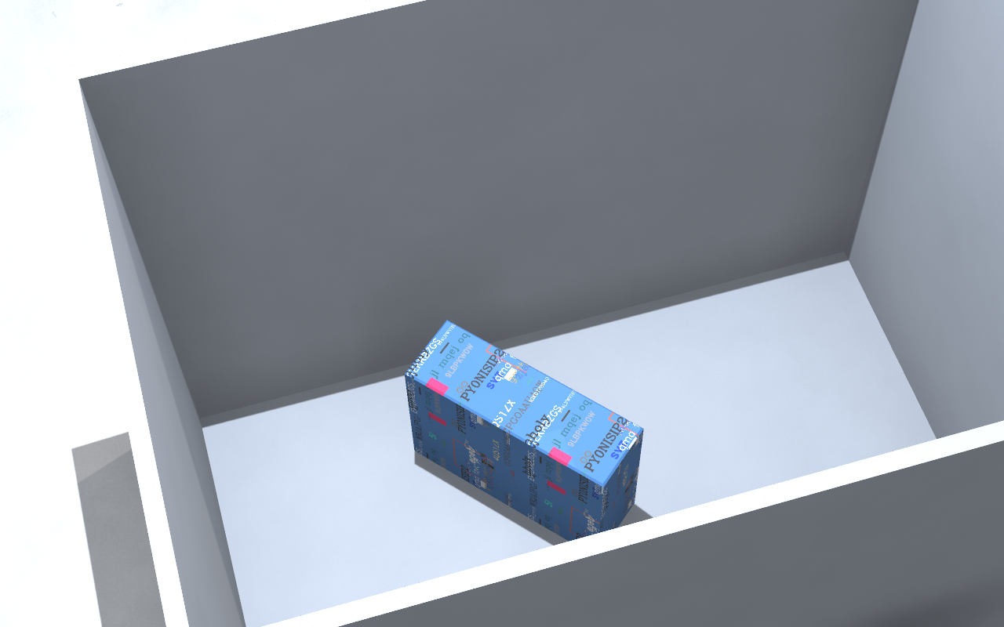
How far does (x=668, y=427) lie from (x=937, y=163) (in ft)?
0.512

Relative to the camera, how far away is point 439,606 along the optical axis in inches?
16.21

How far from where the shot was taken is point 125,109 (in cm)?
51.6

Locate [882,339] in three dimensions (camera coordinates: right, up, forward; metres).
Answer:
(0.163, -0.011, 0.698)

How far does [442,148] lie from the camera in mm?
579

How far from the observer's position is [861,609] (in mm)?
512

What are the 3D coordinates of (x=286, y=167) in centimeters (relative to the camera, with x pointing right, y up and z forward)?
(-7.4, 5.0, 56.3)

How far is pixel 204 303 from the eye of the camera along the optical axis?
61.5cm

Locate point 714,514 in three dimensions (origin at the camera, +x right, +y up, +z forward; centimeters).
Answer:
(5.4, -5.2, 41.8)

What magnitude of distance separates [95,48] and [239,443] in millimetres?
236

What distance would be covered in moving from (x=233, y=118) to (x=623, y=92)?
14.1 cm

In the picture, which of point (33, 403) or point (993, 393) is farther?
point (33, 403)

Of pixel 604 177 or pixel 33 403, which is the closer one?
pixel 604 177

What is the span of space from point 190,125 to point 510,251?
0.524 feet

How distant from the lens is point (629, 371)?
0.692 meters

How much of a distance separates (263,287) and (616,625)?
222 millimetres

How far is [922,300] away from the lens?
2.133ft

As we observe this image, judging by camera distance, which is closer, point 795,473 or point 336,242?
point 336,242

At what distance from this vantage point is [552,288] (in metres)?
0.677

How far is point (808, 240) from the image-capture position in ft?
2.314

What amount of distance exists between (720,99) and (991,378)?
5.69 inches
